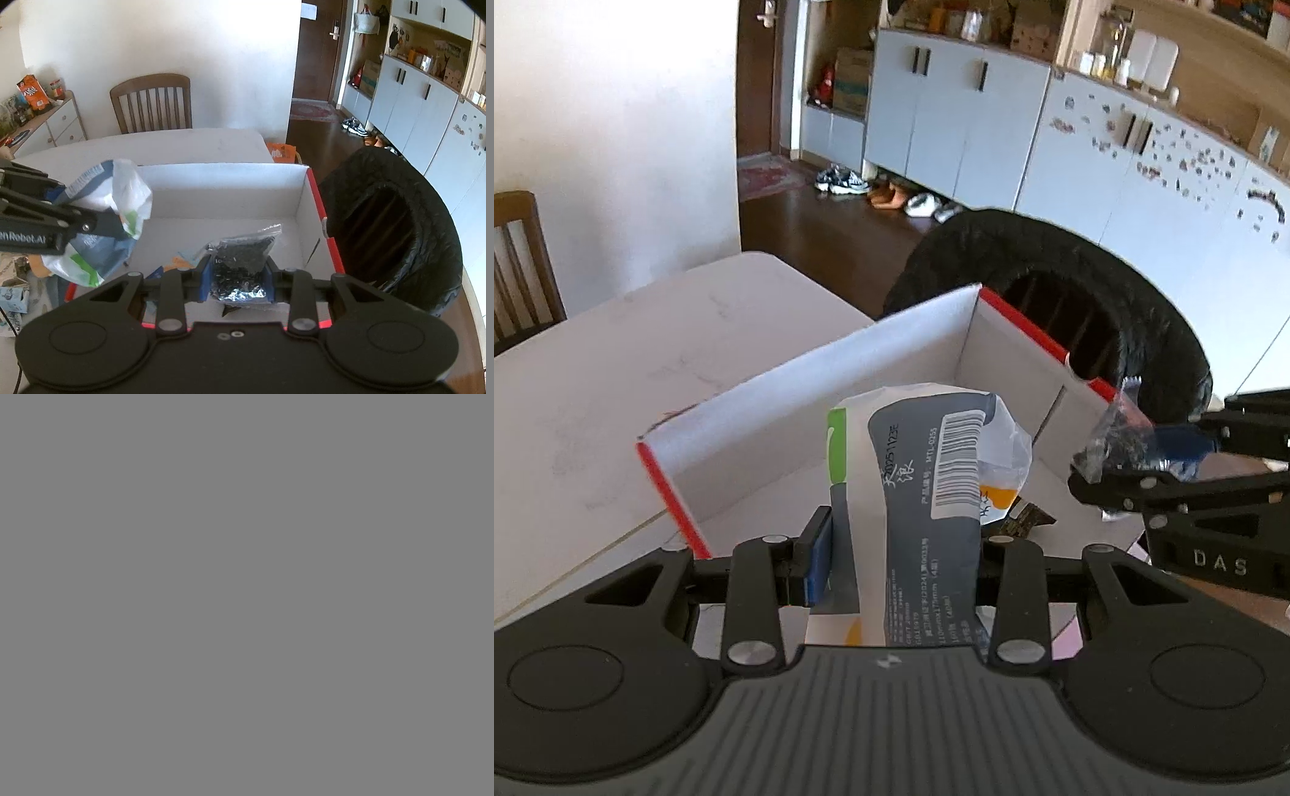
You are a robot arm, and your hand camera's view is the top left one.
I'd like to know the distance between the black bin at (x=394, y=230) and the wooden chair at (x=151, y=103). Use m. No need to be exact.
1.25 m
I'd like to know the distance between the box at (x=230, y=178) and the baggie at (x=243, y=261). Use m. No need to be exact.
0.21 m
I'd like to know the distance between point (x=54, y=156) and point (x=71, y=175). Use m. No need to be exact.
0.18 m
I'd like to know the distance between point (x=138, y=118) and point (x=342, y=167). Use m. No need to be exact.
1.09 m
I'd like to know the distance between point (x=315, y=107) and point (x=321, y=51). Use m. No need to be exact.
0.79 m
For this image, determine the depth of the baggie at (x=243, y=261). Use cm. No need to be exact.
13 cm
